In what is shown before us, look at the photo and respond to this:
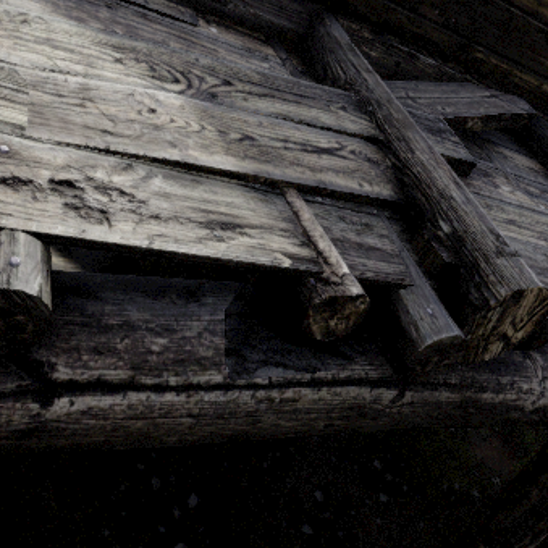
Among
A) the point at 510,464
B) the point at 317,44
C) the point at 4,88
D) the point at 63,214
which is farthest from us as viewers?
the point at 510,464

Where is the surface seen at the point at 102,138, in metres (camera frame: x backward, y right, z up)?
(-1.74, -0.59, 0.46)

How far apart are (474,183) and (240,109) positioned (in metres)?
1.65

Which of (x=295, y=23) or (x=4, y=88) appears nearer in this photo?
(x=4, y=88)

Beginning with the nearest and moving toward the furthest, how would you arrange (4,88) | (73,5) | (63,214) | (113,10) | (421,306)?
(63,214), (4,88), (421,306), (73,5), (113,10)

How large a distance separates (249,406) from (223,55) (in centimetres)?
188

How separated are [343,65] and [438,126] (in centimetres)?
65

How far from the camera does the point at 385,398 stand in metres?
2.10

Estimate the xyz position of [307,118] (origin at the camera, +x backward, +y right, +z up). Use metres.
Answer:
(-2.50, 0.15, 0.72)

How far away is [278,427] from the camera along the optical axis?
1887 mm

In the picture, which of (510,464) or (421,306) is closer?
(421,306)

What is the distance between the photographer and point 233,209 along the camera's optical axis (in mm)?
1858

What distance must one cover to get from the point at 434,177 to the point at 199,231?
1290 mm

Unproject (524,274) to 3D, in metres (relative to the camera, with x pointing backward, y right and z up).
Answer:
(-2.14, 0.98, -0.01)

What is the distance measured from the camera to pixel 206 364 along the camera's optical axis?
1.66 m

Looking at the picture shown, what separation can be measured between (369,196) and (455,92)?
1859mm

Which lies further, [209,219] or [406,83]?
[406,83]

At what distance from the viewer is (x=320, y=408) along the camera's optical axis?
1940 mm

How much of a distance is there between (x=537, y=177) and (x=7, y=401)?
154 inches

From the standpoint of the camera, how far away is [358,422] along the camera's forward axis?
2.10m

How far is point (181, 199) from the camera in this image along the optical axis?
1.75 m

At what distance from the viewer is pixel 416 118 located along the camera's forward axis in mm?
3058

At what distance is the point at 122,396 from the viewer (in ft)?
4.96
